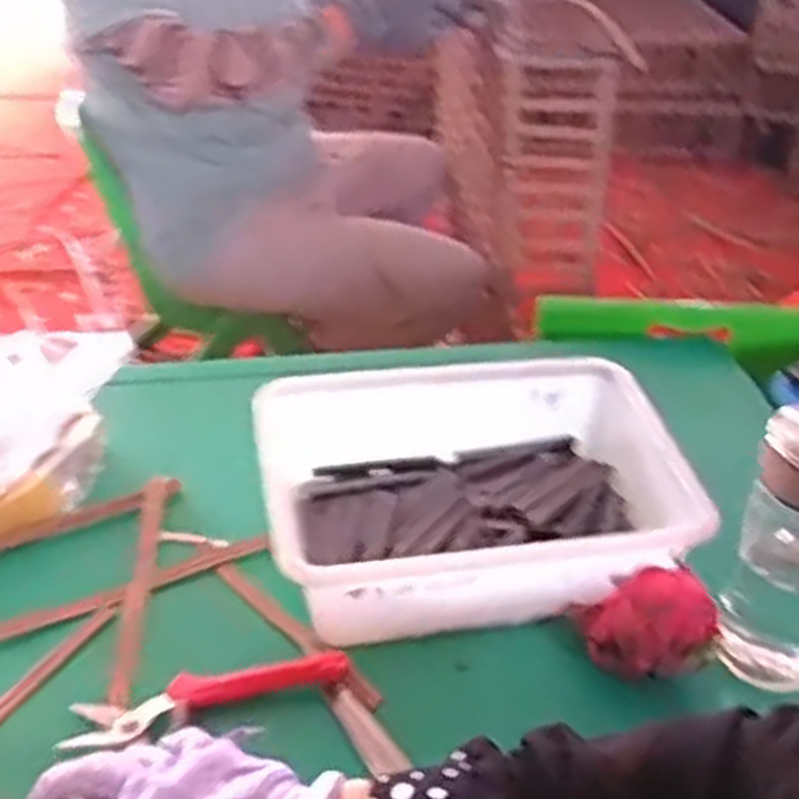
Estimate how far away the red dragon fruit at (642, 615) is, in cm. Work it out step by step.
Edges: (568, 617), (717, 617)
True span ~ 8.9 cm
Apparent span = 717 - 568 = 149 px
Focal length ~ 1080 px
Depth = focal length * true span / apparent span = 1080 * 8.9 / 149 = 64.5 cm
